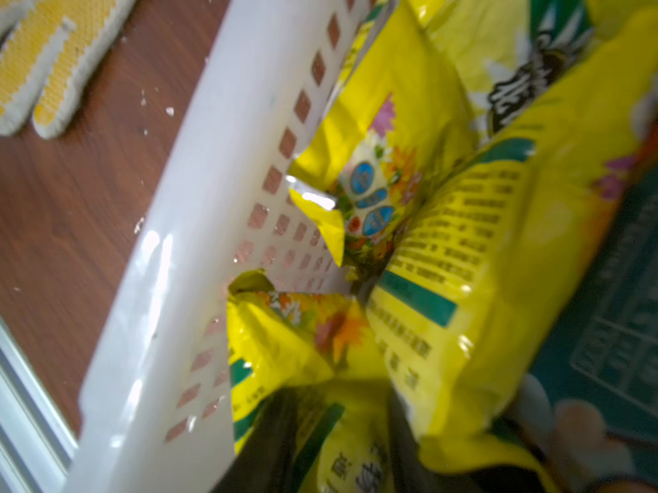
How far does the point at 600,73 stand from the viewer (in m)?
0.065

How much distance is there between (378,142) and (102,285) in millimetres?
194

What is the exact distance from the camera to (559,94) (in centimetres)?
6.9

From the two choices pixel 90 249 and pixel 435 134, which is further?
pixel 90 249

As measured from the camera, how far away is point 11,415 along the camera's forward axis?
0.180 meters

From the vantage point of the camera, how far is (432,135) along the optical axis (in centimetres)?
9.6

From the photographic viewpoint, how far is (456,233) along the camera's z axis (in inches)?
2.82

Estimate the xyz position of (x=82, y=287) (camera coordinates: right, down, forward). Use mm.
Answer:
(-161, 25, 178)

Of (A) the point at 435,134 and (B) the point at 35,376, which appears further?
(B) the point at 35,376

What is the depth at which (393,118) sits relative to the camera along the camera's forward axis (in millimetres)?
86

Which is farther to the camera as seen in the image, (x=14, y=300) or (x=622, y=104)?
(x=14, y=300)

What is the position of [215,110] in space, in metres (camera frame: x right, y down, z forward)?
(-0.026, -0.029, 0.063)

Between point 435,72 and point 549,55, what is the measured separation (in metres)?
0.044

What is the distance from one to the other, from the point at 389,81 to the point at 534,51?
0.197 feet

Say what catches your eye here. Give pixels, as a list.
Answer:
- white basket [163,298]
- yellow fertilizer bag [344,463]

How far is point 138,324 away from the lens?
66 mm

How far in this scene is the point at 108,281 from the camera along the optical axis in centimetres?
17.7

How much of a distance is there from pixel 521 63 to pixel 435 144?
43mm
